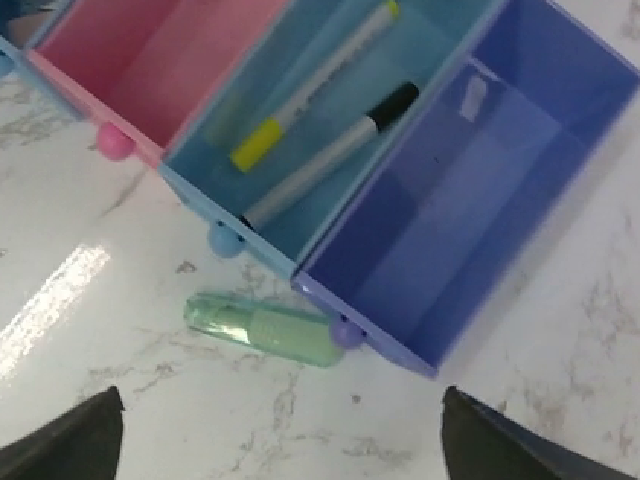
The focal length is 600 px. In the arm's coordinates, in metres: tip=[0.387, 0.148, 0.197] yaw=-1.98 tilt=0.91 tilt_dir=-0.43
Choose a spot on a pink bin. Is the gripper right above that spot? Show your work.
Pink bin: pixel (154, 35)
Spot straight below the gripper: (274, 375)
Gap right in the picture ≈ -0.066 m
Gap up in the picture ≈ 0.187 m
Picture right, in the arm's axes = (cos(yaw), sin(yaw)) = (cos(-1.98), sin(-1.98)) = (-0.398, -0.917)
Picture up, in the arm's axes = (-sin(yaw), cos(yaw)) = (0.917, -0.398)
Move = gap right × picture right + gap up × picture up = -0.066 × (-0.398, -0.917) + 0.187 × (0.917, -0.398) = (0.198, -0.014) m
Goal = tip + move = (0.387, 0.148) + (0.198, -0.014) = (0.585, 0.134) m
Length of the move = √(0.198² + (-0.014)²) = 0.198 m
Lined up (within 0.02 m)? 0.198 ≥ 0.02, so no
